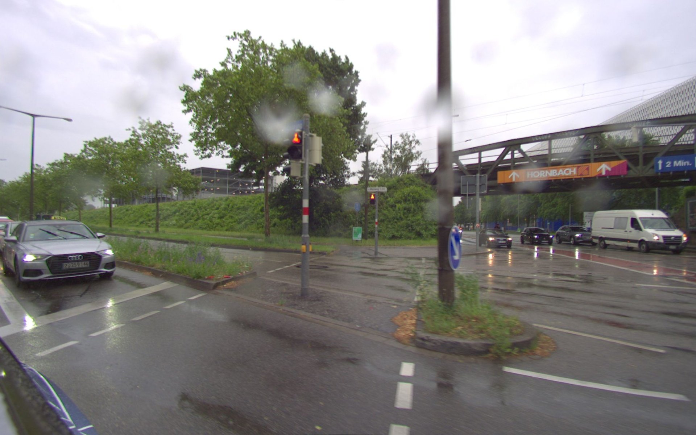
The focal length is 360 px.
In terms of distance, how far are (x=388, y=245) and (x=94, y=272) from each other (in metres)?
18.0

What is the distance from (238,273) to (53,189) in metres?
71.6

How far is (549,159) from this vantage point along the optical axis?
96.6 ft

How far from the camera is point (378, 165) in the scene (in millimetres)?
77753

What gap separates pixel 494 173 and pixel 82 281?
106ft

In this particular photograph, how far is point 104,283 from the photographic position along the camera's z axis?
8539mm

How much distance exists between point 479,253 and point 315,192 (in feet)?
51.4

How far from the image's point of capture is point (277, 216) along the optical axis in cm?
4441

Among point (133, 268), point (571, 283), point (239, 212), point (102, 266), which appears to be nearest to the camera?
point (102, 266)

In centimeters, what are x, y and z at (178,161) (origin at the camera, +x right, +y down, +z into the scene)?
(-1660, -540, 3661)

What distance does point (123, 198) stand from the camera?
45.9 meters

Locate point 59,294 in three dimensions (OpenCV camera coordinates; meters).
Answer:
(-5.90, 1.57, 7.54)

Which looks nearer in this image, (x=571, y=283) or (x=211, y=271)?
(x=211, y=271)

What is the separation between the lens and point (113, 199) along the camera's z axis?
44.0 meters

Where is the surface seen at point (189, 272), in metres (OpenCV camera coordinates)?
(-3.67, 1.31, 8.65)

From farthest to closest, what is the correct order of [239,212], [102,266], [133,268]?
1. [239,212]
2. [133,268]
3. [102,266]

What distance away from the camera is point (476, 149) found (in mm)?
33615

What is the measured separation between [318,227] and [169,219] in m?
42.1

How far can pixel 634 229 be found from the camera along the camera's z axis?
2216 centimetres

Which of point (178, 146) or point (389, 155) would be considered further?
point (389, 155)

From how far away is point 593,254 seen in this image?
96.5 ft

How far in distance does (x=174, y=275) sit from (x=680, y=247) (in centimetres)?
2533

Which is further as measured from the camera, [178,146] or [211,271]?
[178,146]
